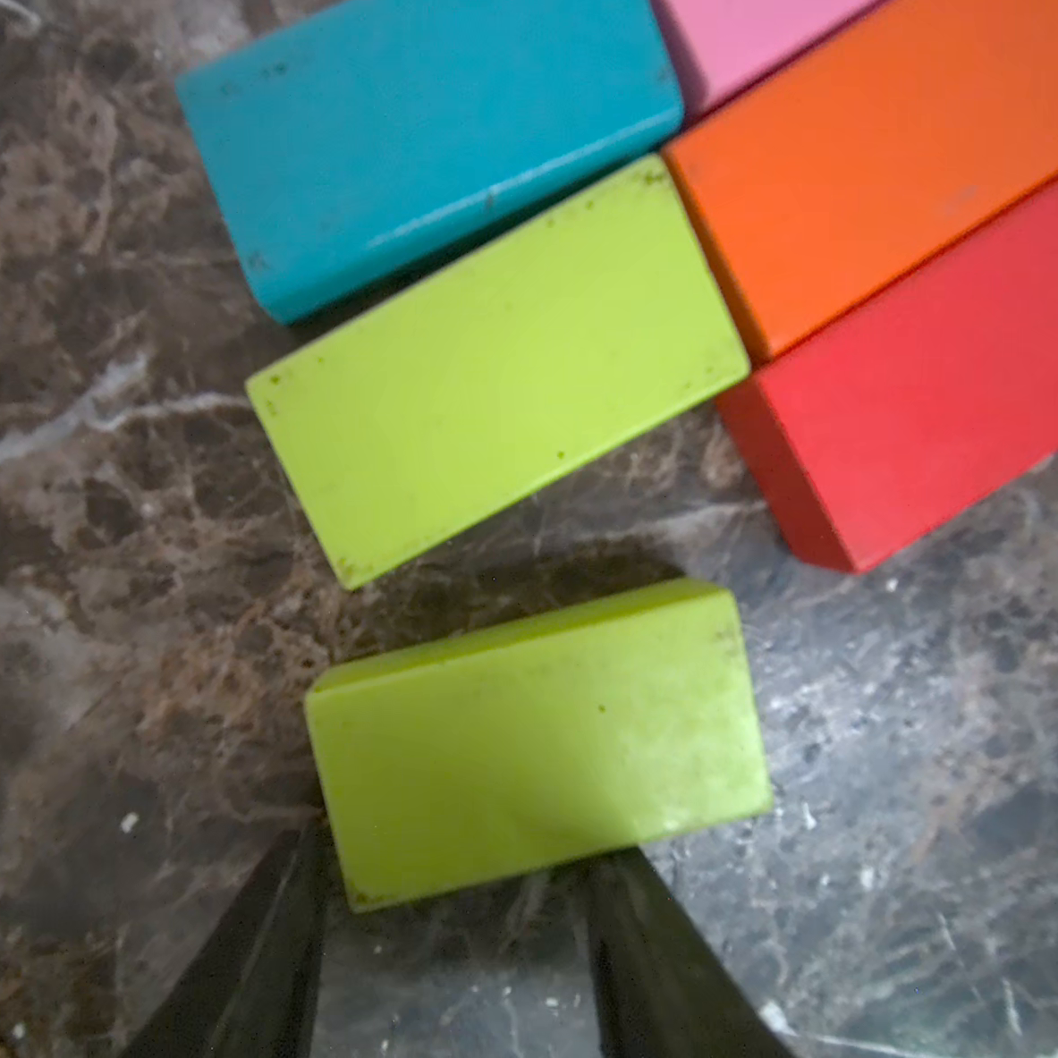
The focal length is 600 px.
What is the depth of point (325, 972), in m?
0.099
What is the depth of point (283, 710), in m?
0.096
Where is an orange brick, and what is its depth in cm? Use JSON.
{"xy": [912, 152], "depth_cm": 7.6}
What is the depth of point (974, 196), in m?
0.077
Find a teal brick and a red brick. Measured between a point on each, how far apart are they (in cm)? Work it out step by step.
Teal brick: pixel (429, 134), depth ≈ 7.6 cm
Red brick: pixel (993, 358), depth ≈ 7.8 cm
Difference in the image plane ≈ 7.8 cm
Depth difference = 7.8 − 7.6 = 0.2 cm
Straight-line distance = √(difference in the image plane² + depth difference²) = √(7.8² + 0.2²) = 7.8 cm
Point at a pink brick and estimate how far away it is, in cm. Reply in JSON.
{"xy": [751, 22], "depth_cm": 7.6}
